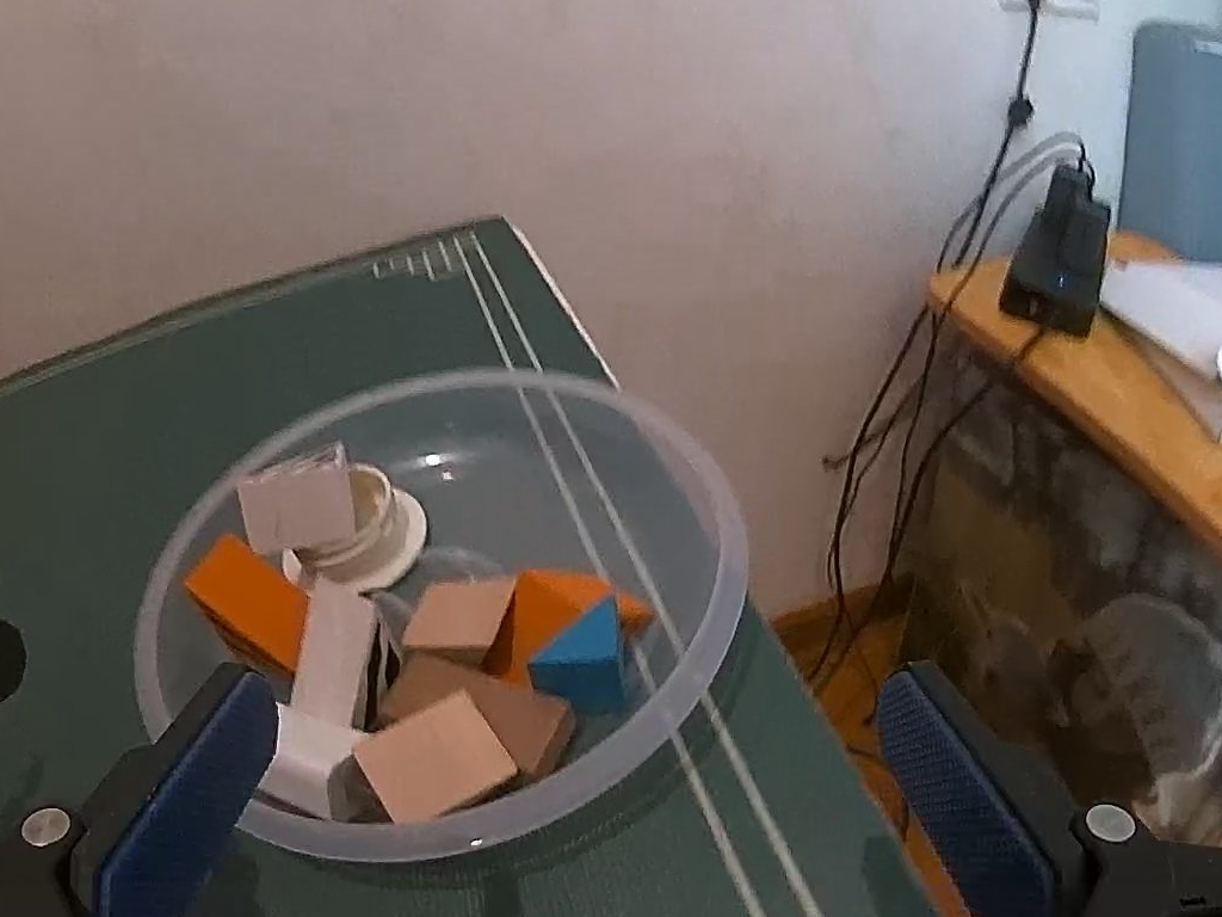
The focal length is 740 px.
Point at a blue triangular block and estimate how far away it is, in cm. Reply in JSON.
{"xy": [580, 666], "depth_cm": 21.3}
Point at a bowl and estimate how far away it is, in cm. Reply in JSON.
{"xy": [520, 467], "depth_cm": 33.0}
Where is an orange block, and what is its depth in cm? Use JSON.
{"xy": [250, 602], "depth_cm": 24.4}
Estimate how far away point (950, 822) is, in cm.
8.0
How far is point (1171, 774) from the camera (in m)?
0.473
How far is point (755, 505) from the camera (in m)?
0.848
